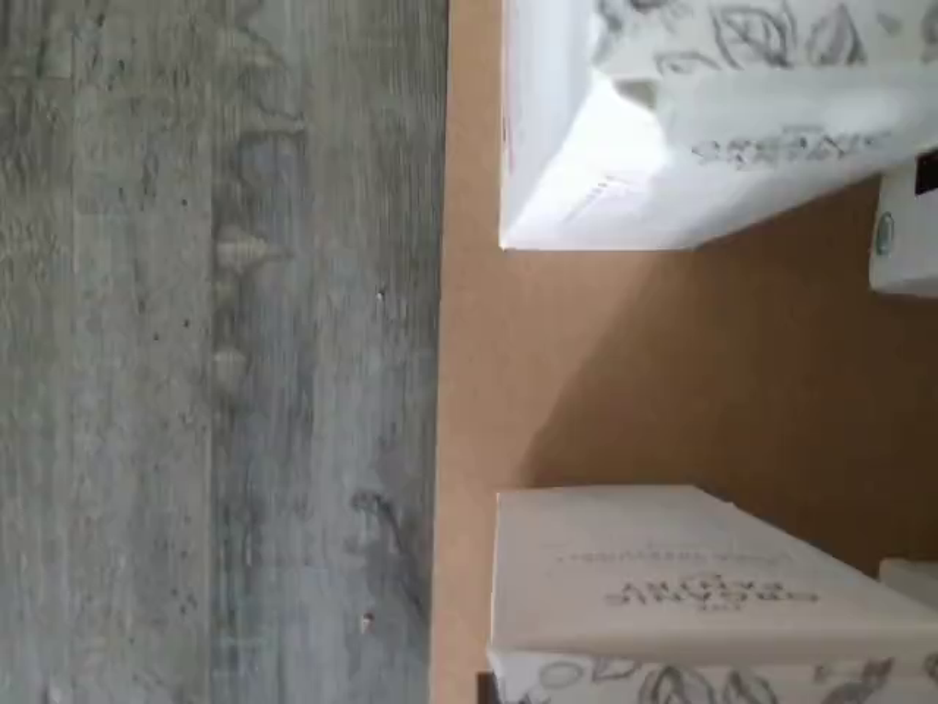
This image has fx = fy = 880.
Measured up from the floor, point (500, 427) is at 71 millimetres.
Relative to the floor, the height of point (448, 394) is 70 millimetres.
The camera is 369 millimetres above the floor.
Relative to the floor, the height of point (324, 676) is 0 millimetres.
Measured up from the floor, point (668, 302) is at 74 millimetres.
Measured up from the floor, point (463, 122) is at 70 millimetres.
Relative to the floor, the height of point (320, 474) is 0 millimetres.
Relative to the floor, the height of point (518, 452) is 72 millimetres.
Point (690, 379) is 75 millimetres above the floor.
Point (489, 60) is 73 millimetres above the floor.
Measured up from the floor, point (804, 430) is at 77 millimetres.
